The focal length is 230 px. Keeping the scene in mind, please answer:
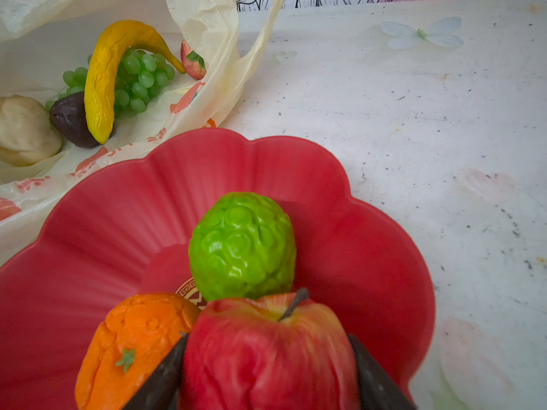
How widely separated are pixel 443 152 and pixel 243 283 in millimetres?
210

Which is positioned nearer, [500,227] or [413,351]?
[413,351]

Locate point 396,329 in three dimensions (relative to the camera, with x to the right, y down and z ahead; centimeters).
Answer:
(5.7, 5.4, 10.6)

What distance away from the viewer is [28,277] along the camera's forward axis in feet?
0.474

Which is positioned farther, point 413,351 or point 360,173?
point 360,173

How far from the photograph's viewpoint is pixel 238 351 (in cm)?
6.7

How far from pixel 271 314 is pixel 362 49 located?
36.8cm

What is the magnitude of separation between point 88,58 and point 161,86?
0.090 meters

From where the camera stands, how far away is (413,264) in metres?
0.112

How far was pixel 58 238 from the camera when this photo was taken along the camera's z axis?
15.8 centimetres

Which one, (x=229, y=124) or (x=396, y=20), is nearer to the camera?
(x=229, y=124)

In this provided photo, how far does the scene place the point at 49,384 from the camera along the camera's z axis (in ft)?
0.404

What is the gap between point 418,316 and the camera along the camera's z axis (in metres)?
0.101

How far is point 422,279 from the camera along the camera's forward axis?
10.7 cm

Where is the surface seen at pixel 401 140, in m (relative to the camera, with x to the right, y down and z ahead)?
(0.123, -0.058, 0.228)

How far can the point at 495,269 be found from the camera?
0.503 feet

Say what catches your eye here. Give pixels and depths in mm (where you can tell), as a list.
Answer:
- red apple (266, 355): 66 mm
- strawberry (192, 60)
- yellow banana (102, 78): 264 mm

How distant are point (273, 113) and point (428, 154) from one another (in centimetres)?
16.6
